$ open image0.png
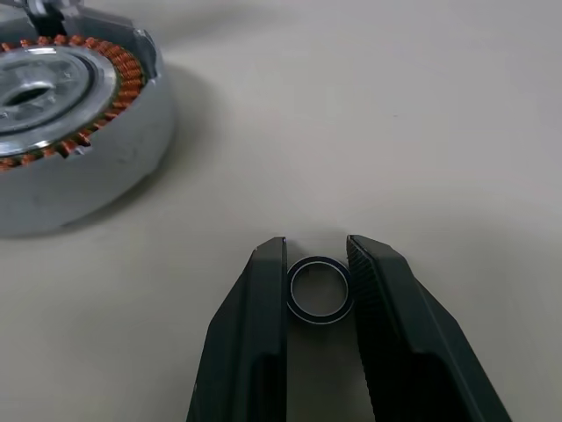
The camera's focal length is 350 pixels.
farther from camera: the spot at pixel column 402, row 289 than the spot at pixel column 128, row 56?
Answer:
Nope.
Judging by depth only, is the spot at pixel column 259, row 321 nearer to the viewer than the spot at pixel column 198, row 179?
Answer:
Yep.
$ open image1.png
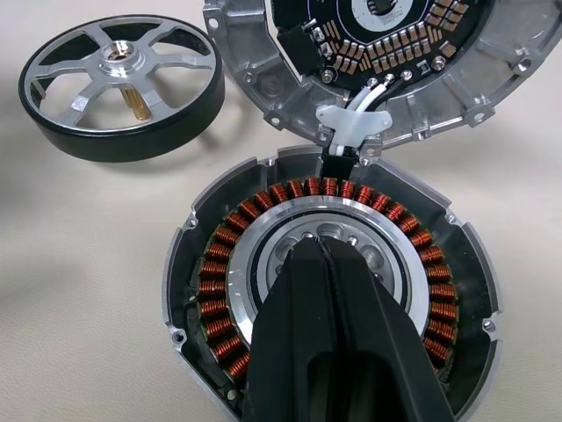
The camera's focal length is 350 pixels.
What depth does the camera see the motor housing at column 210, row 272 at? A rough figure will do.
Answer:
4 in.
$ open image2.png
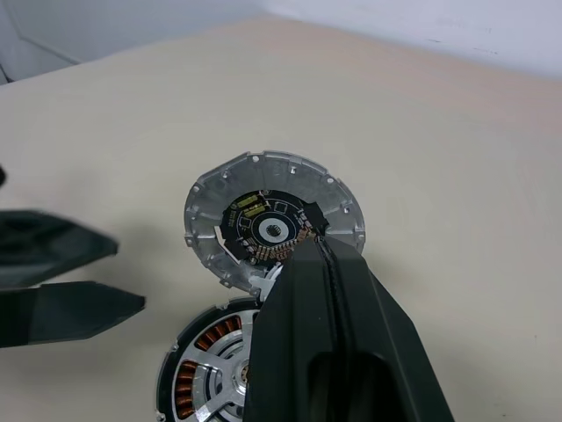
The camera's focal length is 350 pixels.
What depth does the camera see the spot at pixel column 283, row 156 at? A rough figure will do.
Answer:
5 in.
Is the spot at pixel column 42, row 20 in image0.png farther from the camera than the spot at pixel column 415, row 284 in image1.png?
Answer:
Yep.
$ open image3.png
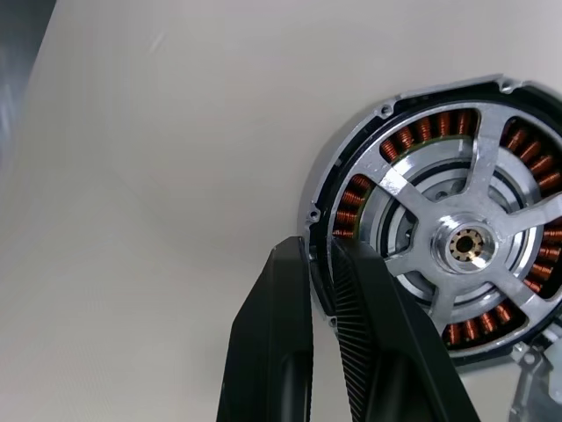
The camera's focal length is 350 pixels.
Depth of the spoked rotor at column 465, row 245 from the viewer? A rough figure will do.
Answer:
4 in.
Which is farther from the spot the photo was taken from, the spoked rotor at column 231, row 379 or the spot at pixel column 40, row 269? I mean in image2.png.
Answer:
The spoked rotor at column 231, row 379.
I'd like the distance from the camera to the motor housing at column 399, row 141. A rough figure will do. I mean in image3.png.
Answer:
4 in.
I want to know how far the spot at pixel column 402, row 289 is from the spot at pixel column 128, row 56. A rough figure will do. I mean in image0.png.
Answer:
5 in.
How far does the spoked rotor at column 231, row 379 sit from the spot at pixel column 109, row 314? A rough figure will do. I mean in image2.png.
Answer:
3 in.
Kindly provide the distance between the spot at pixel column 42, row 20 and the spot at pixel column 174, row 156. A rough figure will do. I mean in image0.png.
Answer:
3 in.
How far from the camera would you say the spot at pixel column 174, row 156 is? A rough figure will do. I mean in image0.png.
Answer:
5 in.
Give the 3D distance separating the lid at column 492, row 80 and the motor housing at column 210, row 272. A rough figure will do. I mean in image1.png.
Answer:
4 in.
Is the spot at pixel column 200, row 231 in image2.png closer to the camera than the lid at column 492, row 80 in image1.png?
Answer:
Nope.
